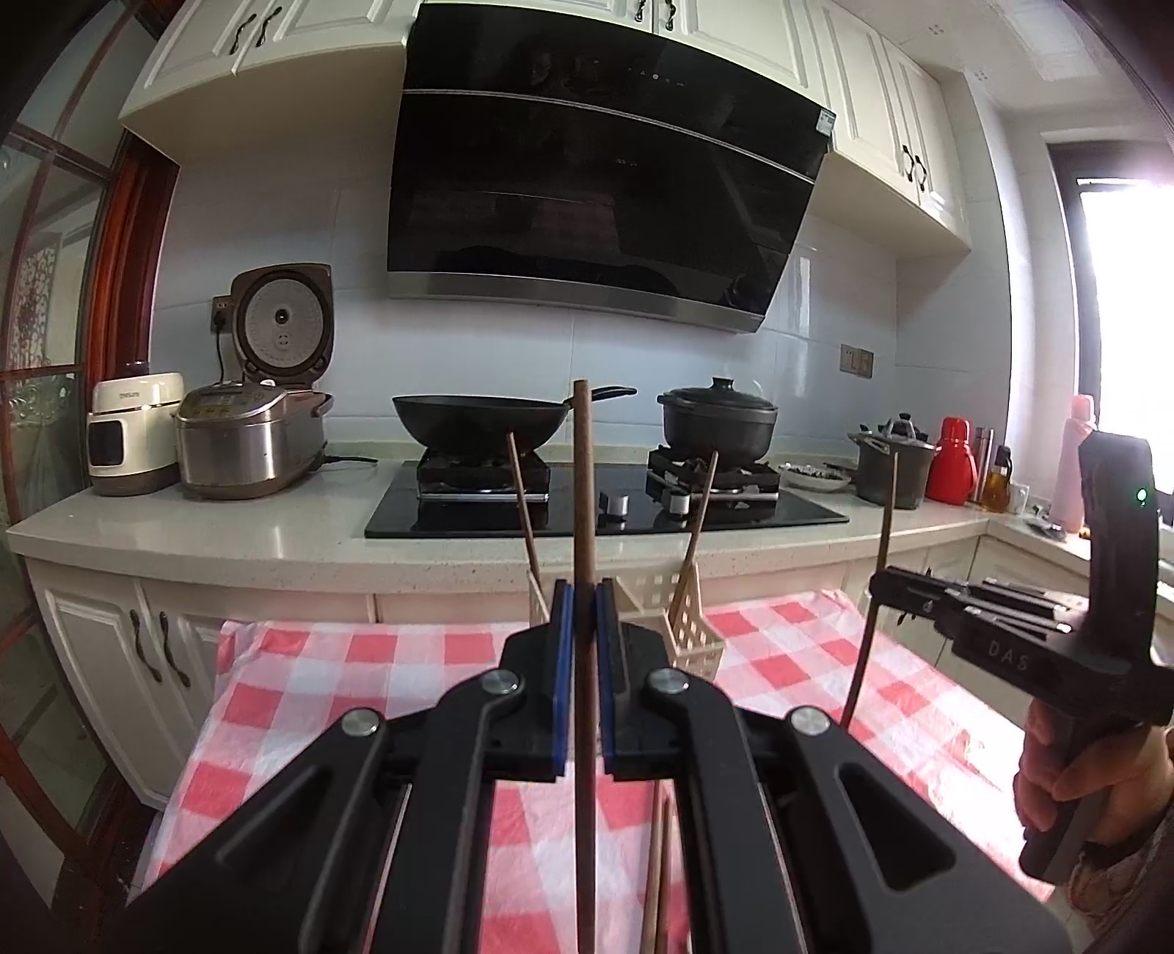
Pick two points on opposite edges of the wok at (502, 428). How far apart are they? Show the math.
Real span ≈ 24.8 cm
Opposite edges: (404, 426), (556, 430)
Span in pixels = √((556 - 404)² + (430 - 426)²) = 152 px
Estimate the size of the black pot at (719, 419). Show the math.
Real span ≈ 21.6 cm
Opposite edges: (663, 407), (773, 433)
Span in pixels = √((773 - 663)² + (433 - 407)²) = 113 px
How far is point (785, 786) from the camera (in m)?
0.057
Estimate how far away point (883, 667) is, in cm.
44.3
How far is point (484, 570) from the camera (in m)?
0.488
